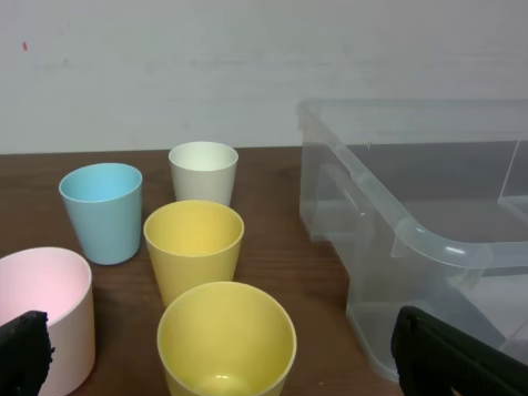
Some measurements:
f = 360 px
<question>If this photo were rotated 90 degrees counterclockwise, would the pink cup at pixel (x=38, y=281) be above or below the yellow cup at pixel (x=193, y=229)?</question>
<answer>below</answer>
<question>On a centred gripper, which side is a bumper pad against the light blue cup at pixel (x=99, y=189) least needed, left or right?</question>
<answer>right</answer>
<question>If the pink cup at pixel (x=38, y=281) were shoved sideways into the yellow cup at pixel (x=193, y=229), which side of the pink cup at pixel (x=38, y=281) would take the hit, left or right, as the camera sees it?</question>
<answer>right</answer>
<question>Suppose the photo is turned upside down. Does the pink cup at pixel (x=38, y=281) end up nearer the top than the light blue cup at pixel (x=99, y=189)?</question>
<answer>yes</answer>
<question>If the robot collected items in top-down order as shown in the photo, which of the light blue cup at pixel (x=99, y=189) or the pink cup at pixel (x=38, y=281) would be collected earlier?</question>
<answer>the light blue cup</answer>
